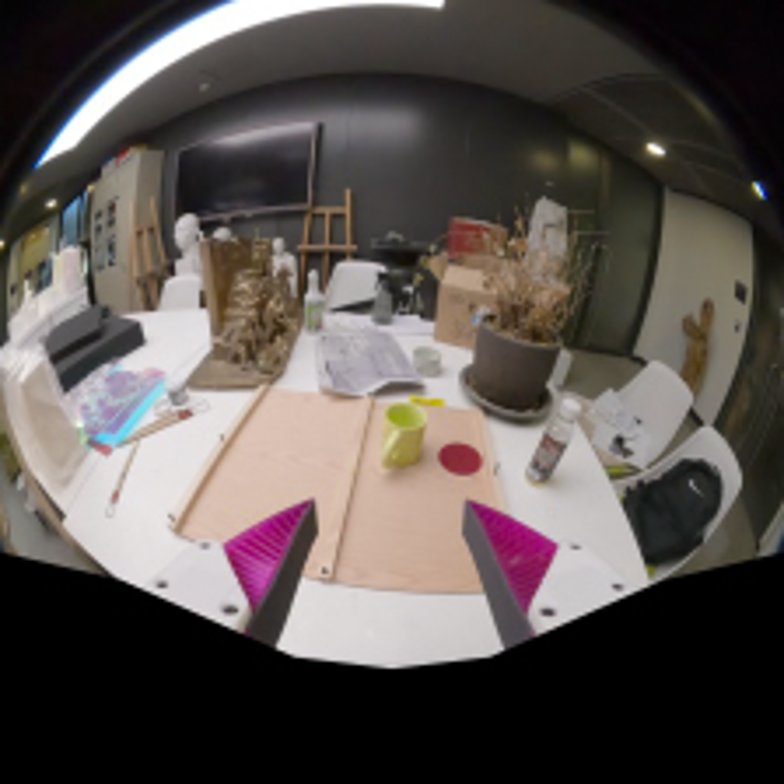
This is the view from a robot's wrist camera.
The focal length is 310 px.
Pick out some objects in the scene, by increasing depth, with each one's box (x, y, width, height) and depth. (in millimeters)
- wooden board: [175, 388, 329, 204]; 456 mm
- red round coaster: [438, 444, 45, 32]; 598 mm
- yellow-green mug: [382, 402, 45, 67]; 603 mm
- potted dried plant: [469, 220, 119, 193]; 720 mm
- brown relief sculpture: [189, 238, 112, 150]; 736 mm
- newspaper: [315, 329, 109, 67]; 900 mm
- cardboard box: [434, 266, 63, 84]; 971 mm
- newspaper: [592, 388, 59, 81]; 1132 mm
- white chair: [158, 273, 45, 39]; 1639 mm
- black television: [178, 122, 140, 98]; 1944 mm
- white chair: [326, 259, 59, 53]; 1975 mm
- wooden easel: [298, 189, 59, 101]; 2411 mm

